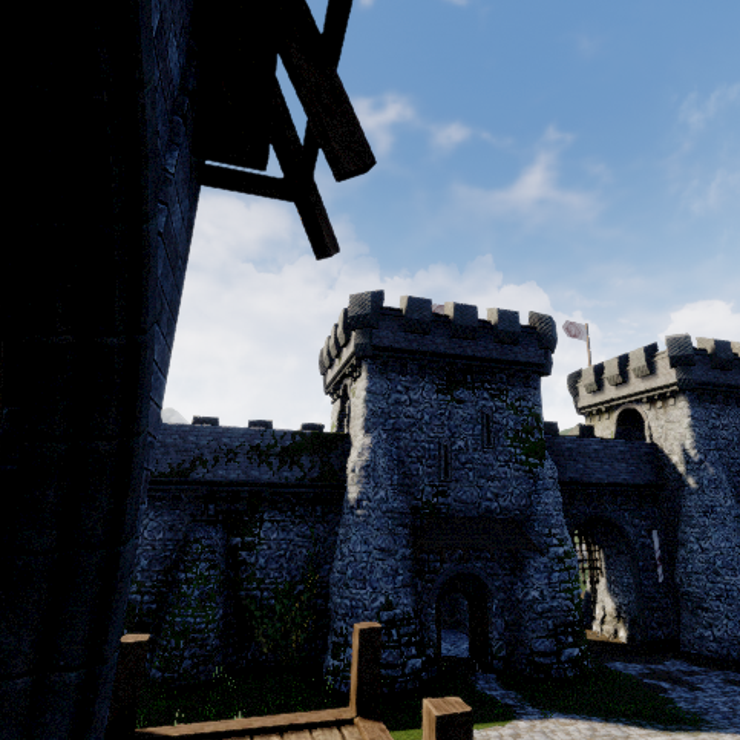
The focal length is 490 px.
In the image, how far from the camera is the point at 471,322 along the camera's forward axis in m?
25.1

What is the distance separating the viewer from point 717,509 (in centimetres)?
2664

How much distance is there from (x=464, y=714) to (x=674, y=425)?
101 feet

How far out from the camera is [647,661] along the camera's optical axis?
24384 mm

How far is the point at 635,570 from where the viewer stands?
1123 inches

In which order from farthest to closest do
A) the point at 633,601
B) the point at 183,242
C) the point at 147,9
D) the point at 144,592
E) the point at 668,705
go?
the point at 633,601 → the point at 144,592 → the point at 668,705 → the point at 183,242 → the point at 147,9

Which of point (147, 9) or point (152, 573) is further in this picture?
point (152, 573)

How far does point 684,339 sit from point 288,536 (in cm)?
2533

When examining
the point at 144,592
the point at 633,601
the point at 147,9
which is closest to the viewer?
the point at 147,9

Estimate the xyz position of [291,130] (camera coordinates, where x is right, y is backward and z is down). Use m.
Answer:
(-0.55, -3.40, -1.70)

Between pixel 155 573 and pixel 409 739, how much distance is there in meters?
13.1

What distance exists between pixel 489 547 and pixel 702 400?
16992 millimetres

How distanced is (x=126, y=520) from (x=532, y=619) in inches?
990

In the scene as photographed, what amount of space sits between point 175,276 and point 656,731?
20769mm

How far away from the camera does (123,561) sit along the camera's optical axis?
1.61m

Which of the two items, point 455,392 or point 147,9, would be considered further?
point 455,392

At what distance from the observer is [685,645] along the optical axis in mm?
26651

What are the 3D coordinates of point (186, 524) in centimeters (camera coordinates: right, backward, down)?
(-834, -2369, 700)

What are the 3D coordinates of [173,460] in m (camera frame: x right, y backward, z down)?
(-8.99, -23.71, 4.09)

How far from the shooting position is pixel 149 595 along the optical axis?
22.8m

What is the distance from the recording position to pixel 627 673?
21.3 meters

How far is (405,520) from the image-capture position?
2259cm
